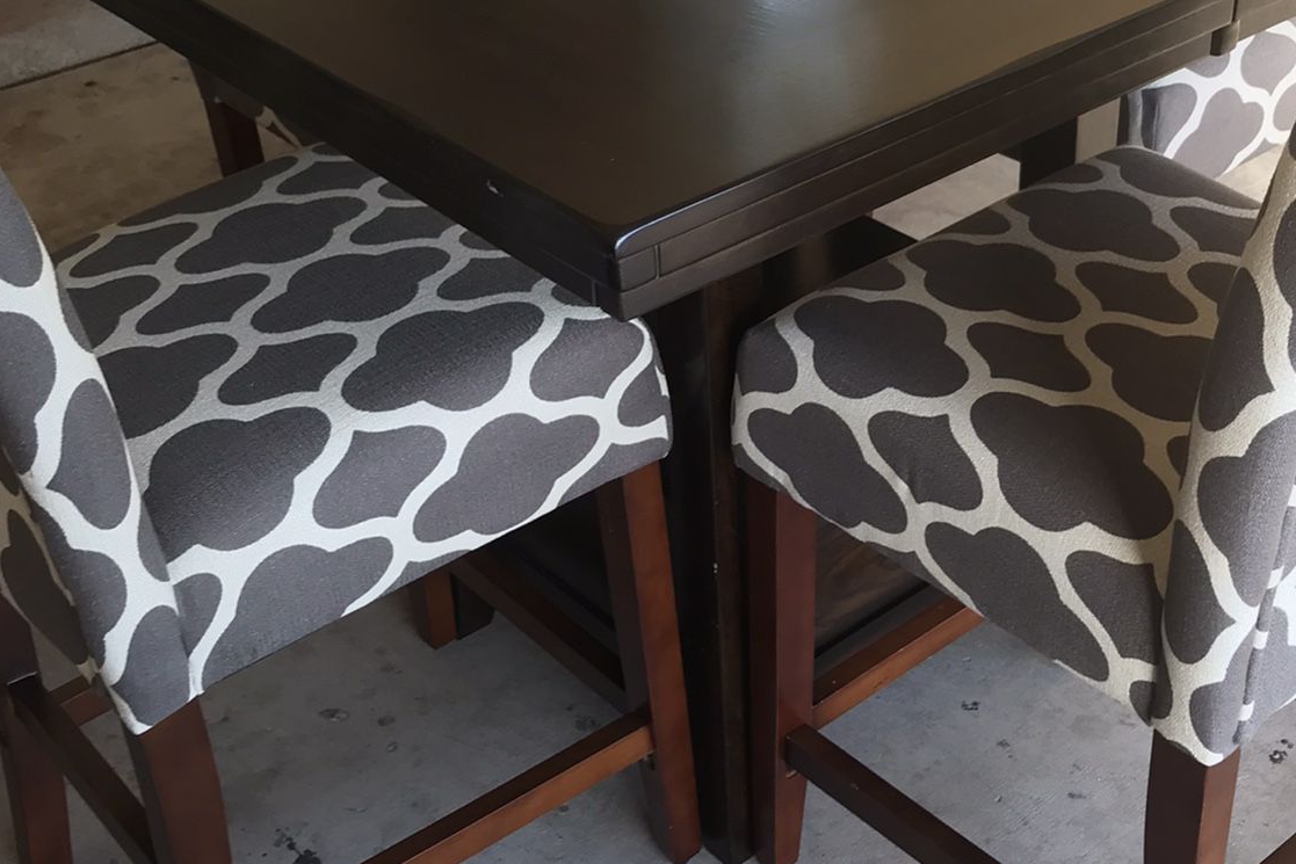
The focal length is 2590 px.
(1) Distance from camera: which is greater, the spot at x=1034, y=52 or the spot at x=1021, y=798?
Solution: spot at x=1021, y=798
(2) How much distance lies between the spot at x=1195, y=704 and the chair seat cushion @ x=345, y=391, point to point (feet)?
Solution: 2.4
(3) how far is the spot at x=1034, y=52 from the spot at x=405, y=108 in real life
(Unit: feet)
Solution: 1.6
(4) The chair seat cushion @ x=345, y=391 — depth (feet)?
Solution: 7.0
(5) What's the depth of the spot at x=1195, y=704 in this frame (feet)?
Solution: 6.6
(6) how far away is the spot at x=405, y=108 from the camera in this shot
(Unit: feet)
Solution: 6.7
